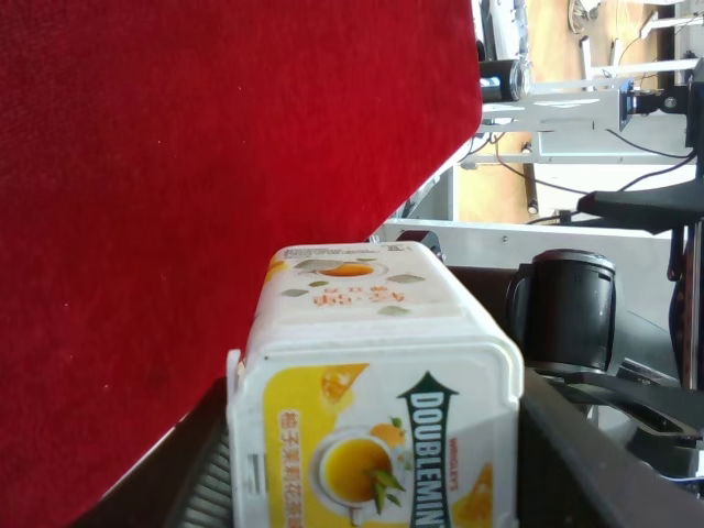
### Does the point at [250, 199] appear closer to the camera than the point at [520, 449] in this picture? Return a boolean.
false

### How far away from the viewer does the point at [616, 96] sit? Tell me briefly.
The point at [616, 96] lies at roughly 106.0 centimetres from the camera.

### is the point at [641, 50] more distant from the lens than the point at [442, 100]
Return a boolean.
true

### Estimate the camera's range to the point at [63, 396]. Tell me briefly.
Relative to the camera, the point at [63, 396] sits at a depth of 35.9 centimetres.

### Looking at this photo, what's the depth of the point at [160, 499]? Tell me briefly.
Along the camera's viewing axis, the point at [160, 499] is 7.4 centimetres out.

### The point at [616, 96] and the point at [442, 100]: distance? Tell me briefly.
Between the point at [616, 96] and the point at [442, 100], the distance is 47.0 centimetres.

